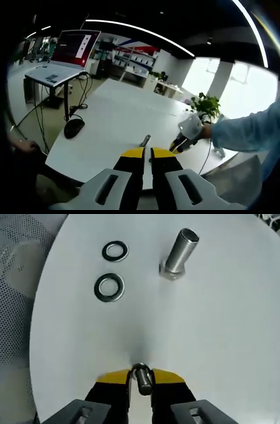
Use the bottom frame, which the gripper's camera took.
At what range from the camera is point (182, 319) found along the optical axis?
0.493 feet

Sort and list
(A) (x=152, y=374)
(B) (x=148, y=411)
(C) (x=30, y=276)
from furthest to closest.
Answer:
1. (C) (x=30, y=276)
2. (B) (x=148, y=411)
3. (A) (x=152, y=374)

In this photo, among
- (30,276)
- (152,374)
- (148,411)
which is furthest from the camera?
(30,276)

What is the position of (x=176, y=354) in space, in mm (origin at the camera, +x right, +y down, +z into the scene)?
(42, 41, 143)

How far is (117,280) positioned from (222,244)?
20.1 cm

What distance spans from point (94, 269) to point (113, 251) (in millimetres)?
36

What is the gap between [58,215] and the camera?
0.157 metres

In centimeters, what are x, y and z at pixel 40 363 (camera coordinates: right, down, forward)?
(-12.8, 6.0, 13.0)

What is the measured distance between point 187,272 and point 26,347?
272 mm

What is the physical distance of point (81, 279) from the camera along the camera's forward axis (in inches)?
5.91

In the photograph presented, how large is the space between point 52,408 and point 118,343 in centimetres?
13.8

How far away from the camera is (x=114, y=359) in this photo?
13.8 cm

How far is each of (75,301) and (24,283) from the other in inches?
4.46

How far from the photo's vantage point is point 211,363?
0.144m

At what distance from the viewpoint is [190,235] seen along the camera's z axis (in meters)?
0.092

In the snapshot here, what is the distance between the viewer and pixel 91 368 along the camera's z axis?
135 mm

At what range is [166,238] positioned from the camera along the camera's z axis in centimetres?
16.8

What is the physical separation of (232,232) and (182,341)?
0.267m

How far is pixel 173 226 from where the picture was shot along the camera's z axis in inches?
6.86

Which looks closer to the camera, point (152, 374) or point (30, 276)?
point (152, 374)

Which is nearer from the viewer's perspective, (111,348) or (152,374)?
(152,374)

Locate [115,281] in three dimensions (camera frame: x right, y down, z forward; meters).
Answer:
(-0.029, -0.045, 0.151)

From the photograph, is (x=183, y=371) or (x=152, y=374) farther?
(x=183, y=371)
